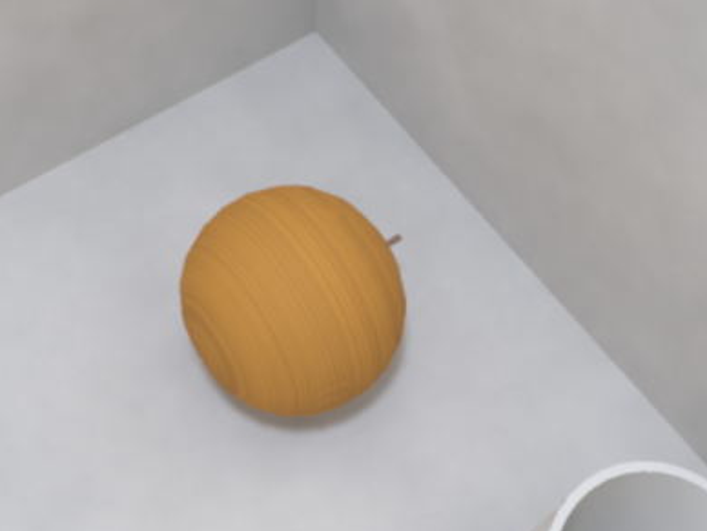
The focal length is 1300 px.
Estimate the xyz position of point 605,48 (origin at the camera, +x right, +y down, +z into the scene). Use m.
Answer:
(0.079, -0.068, 0.413)

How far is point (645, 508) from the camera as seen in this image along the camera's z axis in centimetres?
41.5

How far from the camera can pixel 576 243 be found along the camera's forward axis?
48.7cm

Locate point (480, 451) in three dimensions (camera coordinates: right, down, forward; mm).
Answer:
(47, 69, 485)

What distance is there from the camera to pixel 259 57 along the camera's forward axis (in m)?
0.572

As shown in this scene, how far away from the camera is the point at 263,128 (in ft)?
1.821

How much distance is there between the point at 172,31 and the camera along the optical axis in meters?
0.520

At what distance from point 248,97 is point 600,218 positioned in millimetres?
174

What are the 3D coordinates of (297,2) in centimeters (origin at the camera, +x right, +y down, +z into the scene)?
(-2.4, -11.2, 55.9)

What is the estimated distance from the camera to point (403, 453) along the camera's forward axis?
483 mm

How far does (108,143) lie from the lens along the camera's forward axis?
1.792 feet

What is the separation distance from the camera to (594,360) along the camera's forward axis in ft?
1.667

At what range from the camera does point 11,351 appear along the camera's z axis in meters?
0.494
